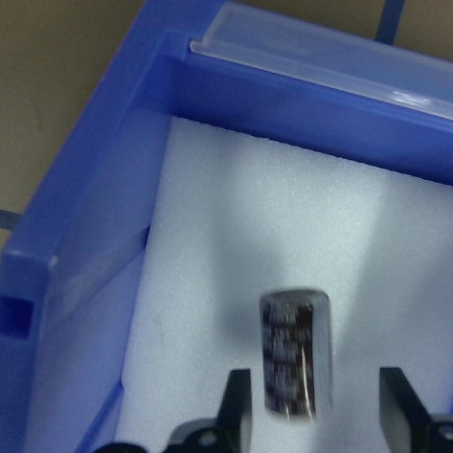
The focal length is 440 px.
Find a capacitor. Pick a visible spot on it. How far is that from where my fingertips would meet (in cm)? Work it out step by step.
Where the fingertips would meet: at (315, 393), depth ≈ 16.0 cm
Capacitor: at (295, 316), depth ≈ 18.3 cm
Ahead = object depth − fingertip depth = 18.3 − 16.0 = 2.3 cm
Right of the fingertips ≈ -0.7 cm
Down from the fingertips ≈ -2.3 cm
Distance = √(ahead² + right² + down²) = √(2.3² + (-0.7)² + (-2.3)²) = 3.3 cm
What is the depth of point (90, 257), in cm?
13.7
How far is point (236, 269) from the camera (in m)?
0.221
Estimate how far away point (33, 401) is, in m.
0.117
